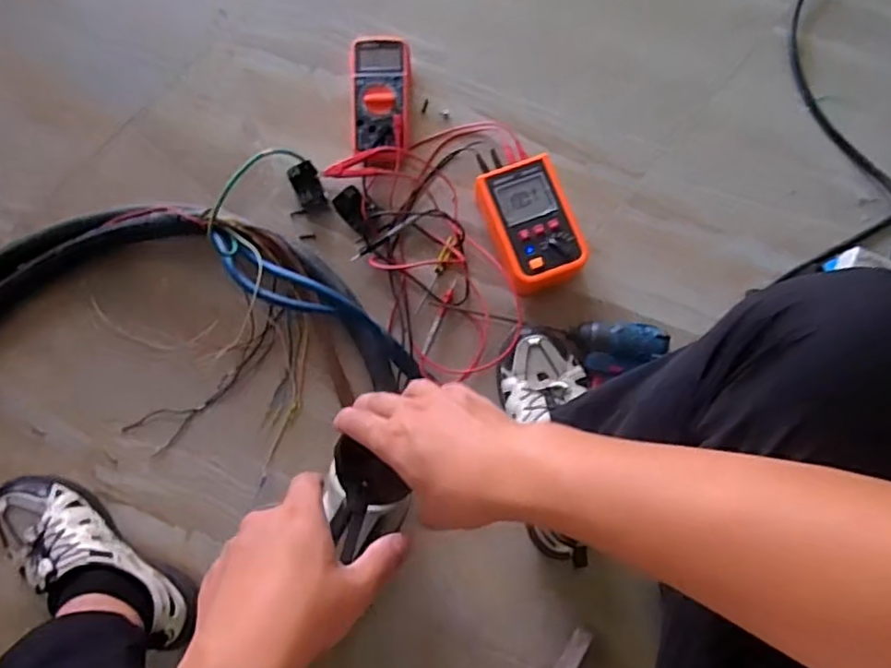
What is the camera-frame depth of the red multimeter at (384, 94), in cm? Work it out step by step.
Opposite edges: (380, 36), (384, 168)
Actual size across the view ≈ 18.2 cm
Size in the image = √((384 − 380)² + (168 − 36)²) = 132 px
Focal length ≈ 630 px
Depth = focal length × actual size / size in the image = 630 × 18.2 / 132 = 86.9 cm
